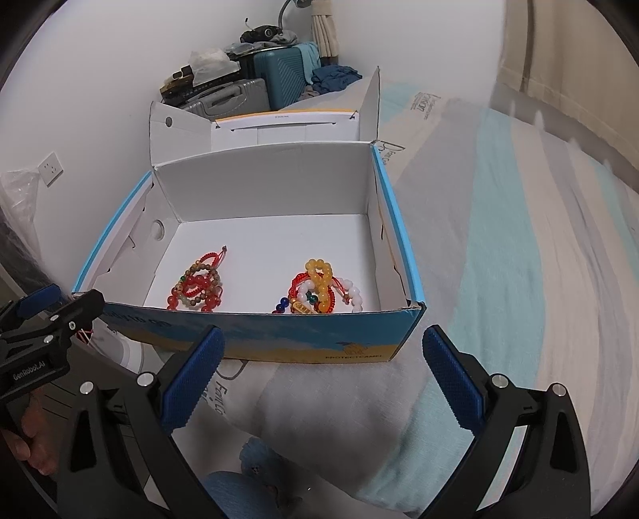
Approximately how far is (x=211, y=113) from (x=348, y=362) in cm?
85.8

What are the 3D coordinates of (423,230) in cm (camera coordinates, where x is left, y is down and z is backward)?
(-14.4, -4.5, -34.6)

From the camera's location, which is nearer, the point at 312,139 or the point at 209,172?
the point at 209,172

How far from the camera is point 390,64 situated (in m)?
0.91

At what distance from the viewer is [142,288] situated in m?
0.28

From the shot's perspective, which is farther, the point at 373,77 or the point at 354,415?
the point at 373,77

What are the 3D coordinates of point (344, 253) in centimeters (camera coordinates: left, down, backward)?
(-2.3, -0.9, -32.3)

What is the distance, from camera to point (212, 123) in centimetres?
47.4

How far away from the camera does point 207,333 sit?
0.10 m

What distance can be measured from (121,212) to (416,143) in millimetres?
652

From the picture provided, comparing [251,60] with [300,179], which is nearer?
[300,179]

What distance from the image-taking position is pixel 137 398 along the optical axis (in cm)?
4.9

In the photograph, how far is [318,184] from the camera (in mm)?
333

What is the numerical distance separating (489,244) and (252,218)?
1.235ft

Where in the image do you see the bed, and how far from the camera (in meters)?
(519, 240), 0.325 meters

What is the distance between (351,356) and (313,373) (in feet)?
0.16

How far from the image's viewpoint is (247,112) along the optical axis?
0.80 metres

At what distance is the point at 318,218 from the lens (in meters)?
0.37
